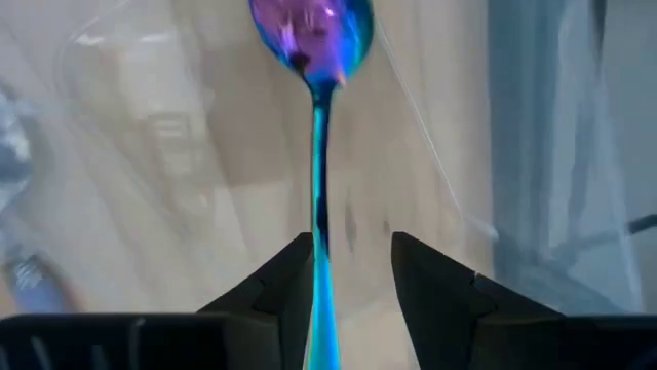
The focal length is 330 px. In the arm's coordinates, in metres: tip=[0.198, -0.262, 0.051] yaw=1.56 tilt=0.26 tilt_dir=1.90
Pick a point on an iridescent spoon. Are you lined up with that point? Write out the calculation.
Iridescent spoon: pixel (315, 31)
Spot straight below the gripper: (321, 195)
Offset right in the picture ≈ -0.011 m
Offset up in the picture ≈ 0.066 m
Picture right, in the arm's axes = (cos(yaw), sin(yaw)) = (cos(1.56), sin(1.56)) = (0.011, 1.000)
Picture up, in the arm's axes = (-sin(yaw), cos(yaw)) = (-1.000, 0.011)
Move = offset right × picture right + offset up × picture up = -0.011 × (0.011, 1.000) + 0.066 × (-1.000, 0.011) = (-0.066, -0.010) m
Goal = tip + move = (0.198, -0.262) + (-0.066, -0.010) = (0.132, -0.272) m
Length of the move = √((-0.066)² + (-0.010)²) = 0.067 m
Lined up (within 0.02 m)? 0.067 ≥ 0.02, so no
